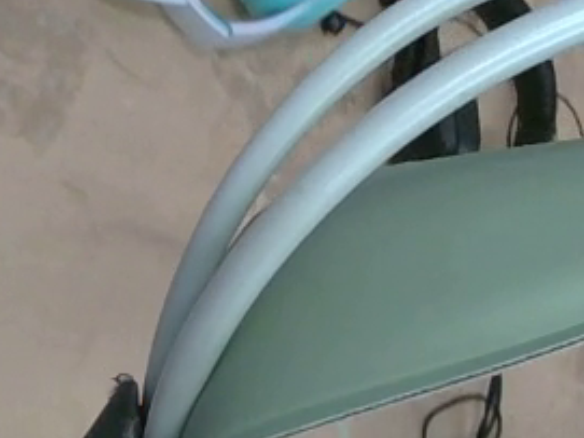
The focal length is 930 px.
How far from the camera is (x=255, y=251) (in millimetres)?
112

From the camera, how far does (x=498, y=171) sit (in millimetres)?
126

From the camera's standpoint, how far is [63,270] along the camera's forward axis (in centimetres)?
51.6

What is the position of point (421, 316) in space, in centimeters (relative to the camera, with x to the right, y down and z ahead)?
(1.5, 1.2, 11.2)

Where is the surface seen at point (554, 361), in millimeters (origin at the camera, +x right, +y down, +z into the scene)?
(228, 125, 819)

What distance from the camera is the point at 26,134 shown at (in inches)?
19.83

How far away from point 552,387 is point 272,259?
752mm

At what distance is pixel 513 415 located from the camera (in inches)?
30.60

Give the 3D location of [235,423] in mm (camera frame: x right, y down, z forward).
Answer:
(-7, 24, 108)

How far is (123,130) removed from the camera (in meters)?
0.54

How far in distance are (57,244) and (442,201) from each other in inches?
16.53

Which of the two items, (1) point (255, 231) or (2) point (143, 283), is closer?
(1) point (255, 231)

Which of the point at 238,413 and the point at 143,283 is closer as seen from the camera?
the point at 238,413

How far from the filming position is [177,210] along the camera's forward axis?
56.7 centimetres

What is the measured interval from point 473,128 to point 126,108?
28.4 centimetres

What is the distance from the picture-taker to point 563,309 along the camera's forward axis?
0.365ft

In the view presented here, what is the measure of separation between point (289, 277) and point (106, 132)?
43.7cm

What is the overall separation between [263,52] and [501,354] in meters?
0.52

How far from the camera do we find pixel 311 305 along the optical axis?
11.4cm

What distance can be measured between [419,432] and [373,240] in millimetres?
610
